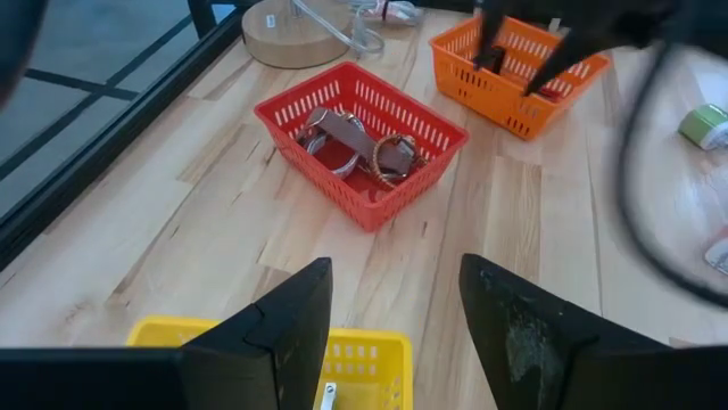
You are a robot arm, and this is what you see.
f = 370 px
Question: In the frame, is the orange bin at (489, 91) left or right of the gripper jaws?
Answer: Right

Question: Quick question: up or down in the image to get the gripper away from the orange bin at (489, 91)?
Answer: Down

Question: The yellow bin at (367, 359) is the target. Which way does the orange bin at (489, 91) have to move in the image to reach it, right or left?
Answer: Left

Question: With respect to the camera, is the orange bin at (489, 91) moved farther or closer when it's brought to the yellow bin at (367, 359)?
Answer: Closer

